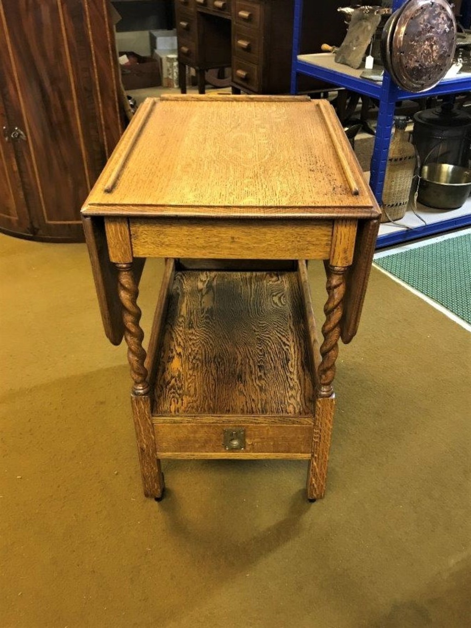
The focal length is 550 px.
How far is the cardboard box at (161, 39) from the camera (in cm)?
451.6
